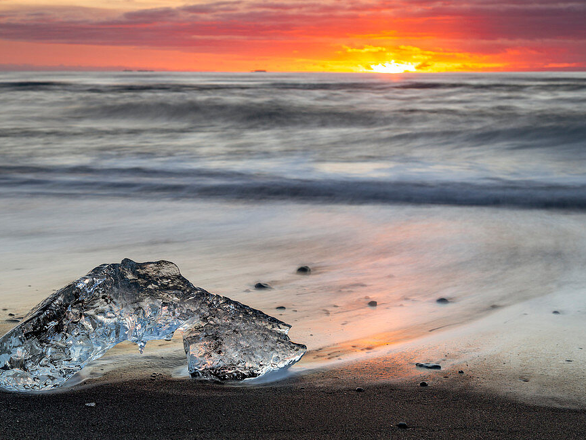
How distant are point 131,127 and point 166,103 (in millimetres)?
4088

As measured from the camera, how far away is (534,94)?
20137 mm

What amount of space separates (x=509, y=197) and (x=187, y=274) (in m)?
4.65

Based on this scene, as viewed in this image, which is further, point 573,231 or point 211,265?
point 573,231

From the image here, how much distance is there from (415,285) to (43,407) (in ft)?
7.10

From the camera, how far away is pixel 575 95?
19.4m

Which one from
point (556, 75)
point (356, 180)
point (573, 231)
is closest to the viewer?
point (573, 231)

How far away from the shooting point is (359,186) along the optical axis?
24.5ft

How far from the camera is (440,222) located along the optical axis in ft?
17.9

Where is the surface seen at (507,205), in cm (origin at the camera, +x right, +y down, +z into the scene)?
(225, -15, 642)

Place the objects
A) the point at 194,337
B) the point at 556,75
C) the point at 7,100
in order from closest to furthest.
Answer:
1. the point at 194,337
2. the point at 7,100
3. the point at 556,75

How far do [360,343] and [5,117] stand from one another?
16835 millimetres

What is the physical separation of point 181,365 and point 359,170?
7276 millimetres

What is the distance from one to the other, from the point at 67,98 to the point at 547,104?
16.1 m

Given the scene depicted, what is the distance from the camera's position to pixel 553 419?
66.9 inches

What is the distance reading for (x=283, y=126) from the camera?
1583cm

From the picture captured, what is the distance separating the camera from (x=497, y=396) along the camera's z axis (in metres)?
1.85

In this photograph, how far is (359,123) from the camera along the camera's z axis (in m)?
16.0

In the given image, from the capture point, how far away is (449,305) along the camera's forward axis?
9.80ft

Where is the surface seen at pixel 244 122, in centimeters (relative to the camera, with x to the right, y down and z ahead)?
(-135, -270, 1665)

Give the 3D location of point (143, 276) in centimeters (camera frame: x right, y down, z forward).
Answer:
(-53, 20, 209)

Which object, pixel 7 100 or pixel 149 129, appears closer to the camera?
pixel 149 129
